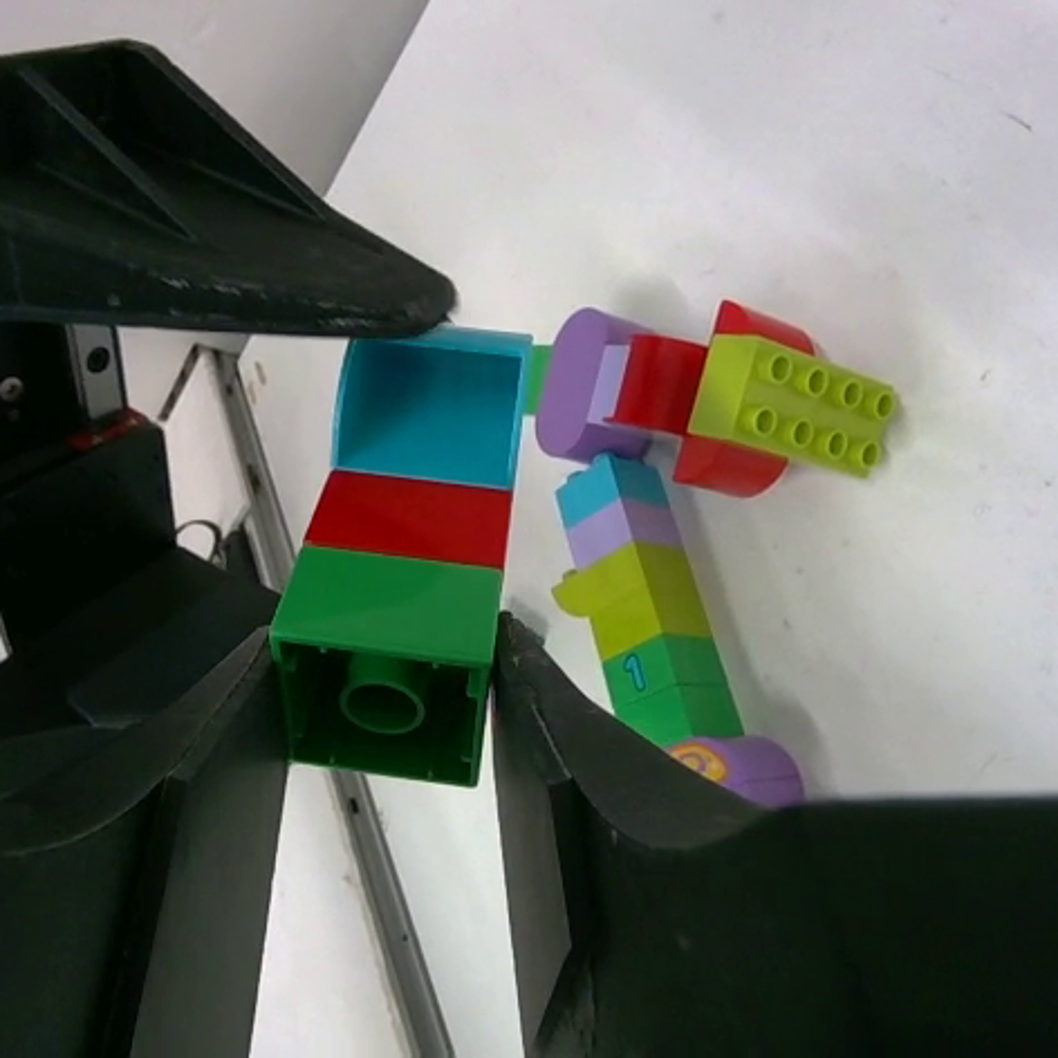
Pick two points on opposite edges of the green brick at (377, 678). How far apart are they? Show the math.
Actual size: about 3.5 cm
Opposite edges: (366, 771), (393, 557)
Size in pixels = sqrt((393 - 366)^2 + (771 - 557)^2) = 216 px
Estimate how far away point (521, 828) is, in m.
0.096
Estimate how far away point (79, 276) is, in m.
0.125
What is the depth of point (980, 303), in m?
0.276
